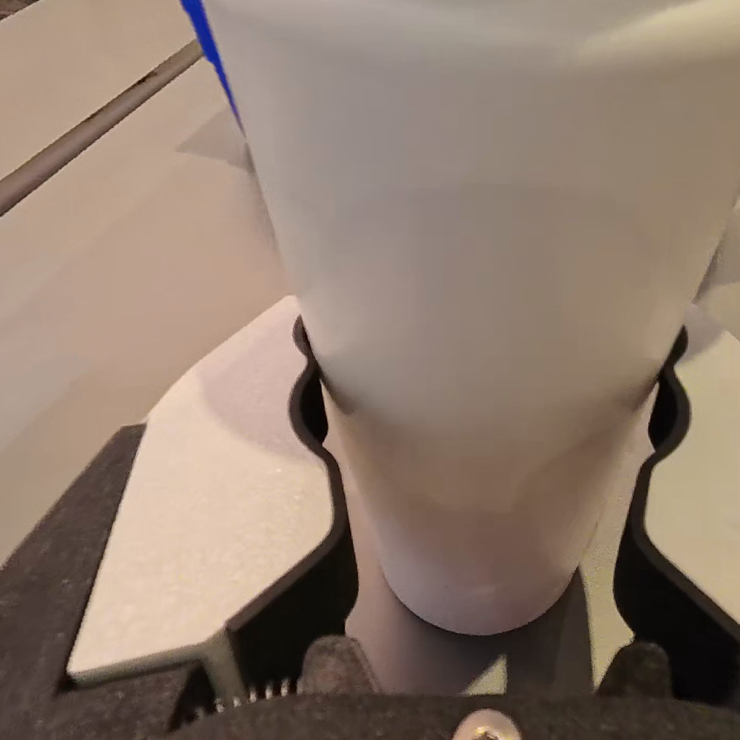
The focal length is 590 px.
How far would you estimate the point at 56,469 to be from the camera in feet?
0.821

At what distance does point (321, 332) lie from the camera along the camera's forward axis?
0.303 ft

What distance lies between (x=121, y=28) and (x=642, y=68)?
1.831 ft

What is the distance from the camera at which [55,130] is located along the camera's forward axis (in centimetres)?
40.8

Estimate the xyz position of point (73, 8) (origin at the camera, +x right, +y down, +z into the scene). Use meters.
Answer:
(-0.232, -0.299, 0.530)

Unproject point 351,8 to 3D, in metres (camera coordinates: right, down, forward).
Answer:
(-0.001, -0.029, 0.047)

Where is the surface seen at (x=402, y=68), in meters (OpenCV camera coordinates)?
(0.003, -0.025, 0.048)

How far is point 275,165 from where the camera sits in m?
0.067

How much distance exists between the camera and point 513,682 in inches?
7.02

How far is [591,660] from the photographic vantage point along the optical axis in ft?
0.581

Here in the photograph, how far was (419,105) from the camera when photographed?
50 millimetres

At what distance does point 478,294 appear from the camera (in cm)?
6.6

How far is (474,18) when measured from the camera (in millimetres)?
44
